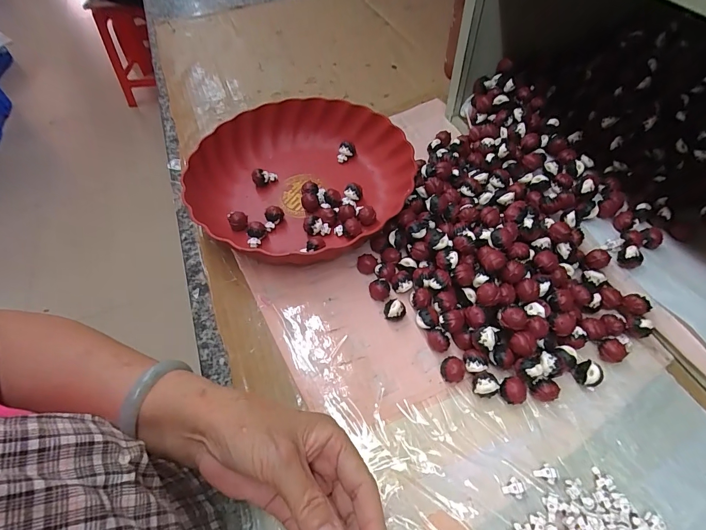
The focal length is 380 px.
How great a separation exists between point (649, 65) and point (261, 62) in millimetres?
556

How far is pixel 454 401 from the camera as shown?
304 mm

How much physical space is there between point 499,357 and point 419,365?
6.5cm

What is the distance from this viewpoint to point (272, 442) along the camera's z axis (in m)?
0.221

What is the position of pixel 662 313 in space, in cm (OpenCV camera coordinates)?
(27.0, 4.3, 32.7)

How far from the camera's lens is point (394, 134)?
0.450 m

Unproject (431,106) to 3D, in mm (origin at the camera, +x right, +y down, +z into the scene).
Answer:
(116, -234, 555)

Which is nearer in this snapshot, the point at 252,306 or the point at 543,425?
the point at 543,425

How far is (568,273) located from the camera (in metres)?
0.359

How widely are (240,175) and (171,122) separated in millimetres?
206

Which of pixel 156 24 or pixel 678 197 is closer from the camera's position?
pixel 678 197

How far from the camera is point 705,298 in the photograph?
0.335 m

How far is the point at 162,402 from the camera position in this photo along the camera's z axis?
249 mm

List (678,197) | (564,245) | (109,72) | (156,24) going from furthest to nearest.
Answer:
(109,72)
(156,24)
(678,197)
(564,245)

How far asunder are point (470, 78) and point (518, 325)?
347 millimetres

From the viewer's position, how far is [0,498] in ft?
0.513

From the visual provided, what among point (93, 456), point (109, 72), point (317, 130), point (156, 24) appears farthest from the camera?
point (109, 72)

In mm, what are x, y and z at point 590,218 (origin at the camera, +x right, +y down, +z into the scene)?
(243, -48, 384)

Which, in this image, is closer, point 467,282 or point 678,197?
point 467,282

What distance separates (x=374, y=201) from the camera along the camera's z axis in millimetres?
452

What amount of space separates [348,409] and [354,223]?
0.611ft

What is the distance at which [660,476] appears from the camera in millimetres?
270

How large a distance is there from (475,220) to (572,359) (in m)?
0.147
